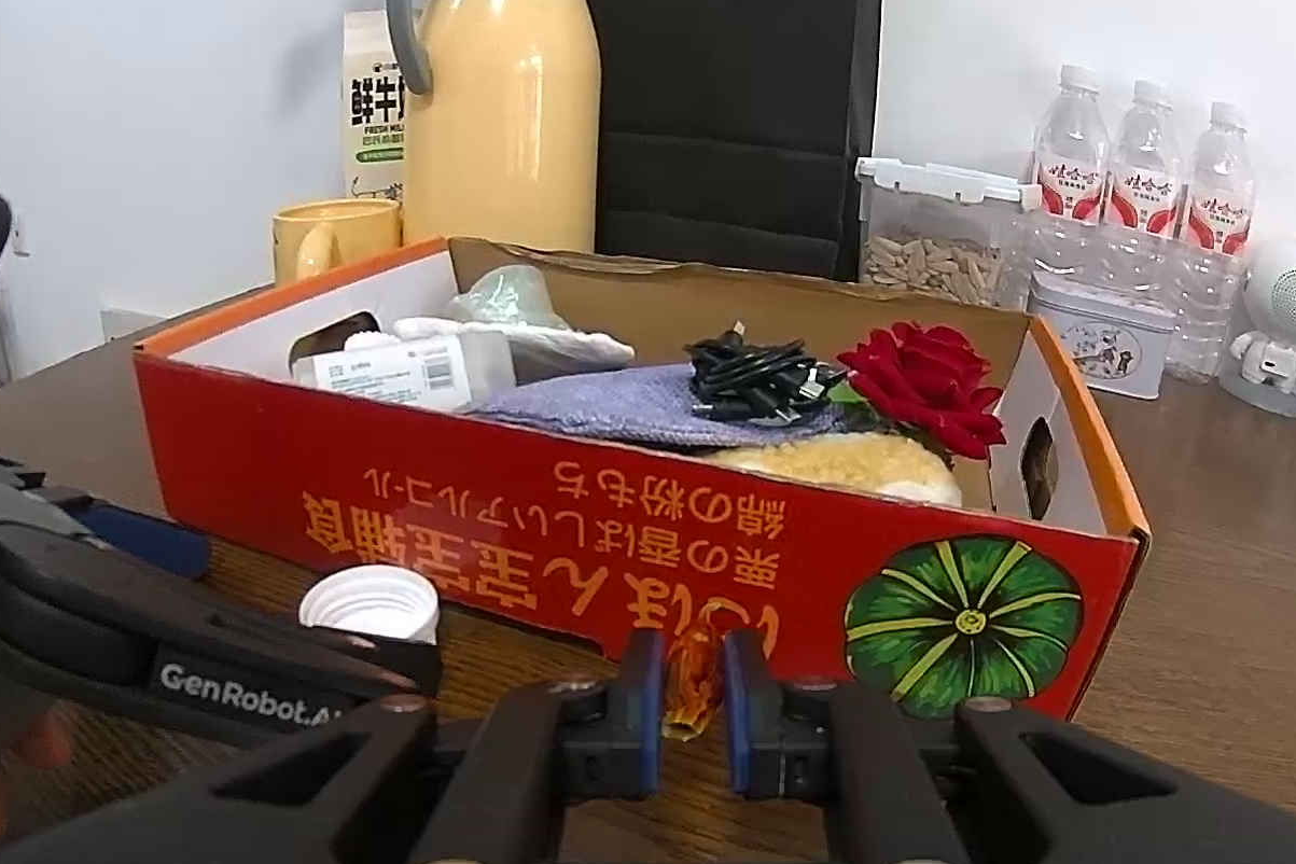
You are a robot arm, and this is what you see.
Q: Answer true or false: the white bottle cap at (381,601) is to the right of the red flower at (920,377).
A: false
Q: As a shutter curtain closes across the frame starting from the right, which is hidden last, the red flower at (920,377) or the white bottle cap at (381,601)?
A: the white bottle cap
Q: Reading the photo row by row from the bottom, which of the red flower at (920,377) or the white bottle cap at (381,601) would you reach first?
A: the white bottle cap
